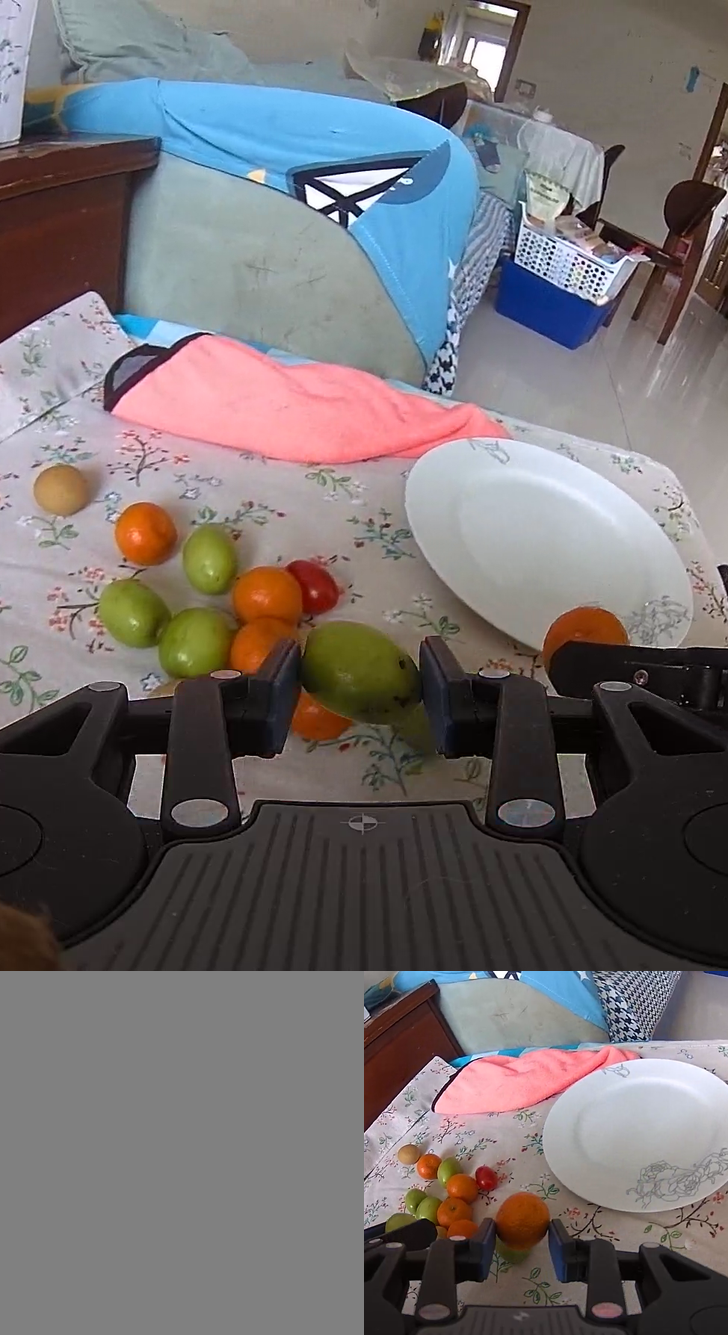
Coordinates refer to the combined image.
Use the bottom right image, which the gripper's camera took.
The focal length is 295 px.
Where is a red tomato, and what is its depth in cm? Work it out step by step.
Pixel: (486, 1177)
Opposite edges: (480, 1167), (492, 1190)
Size in pixels = √((492 - 480)² + (1190 - 1167)²) = 26 px
Real size ≈ 2.7 cm
Depth = focal length · real size / size in pixels = 295 · 2.7 / 26 = 30.6 cm
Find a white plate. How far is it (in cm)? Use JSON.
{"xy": [647, 1132], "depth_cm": 26.1}
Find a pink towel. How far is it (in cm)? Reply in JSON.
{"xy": [524, 1077], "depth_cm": 37.4}
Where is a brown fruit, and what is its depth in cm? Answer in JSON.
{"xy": [409, 1154], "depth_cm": 37.1}
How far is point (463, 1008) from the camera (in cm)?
51.2
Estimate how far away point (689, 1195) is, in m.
0.192
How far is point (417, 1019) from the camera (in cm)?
49.8
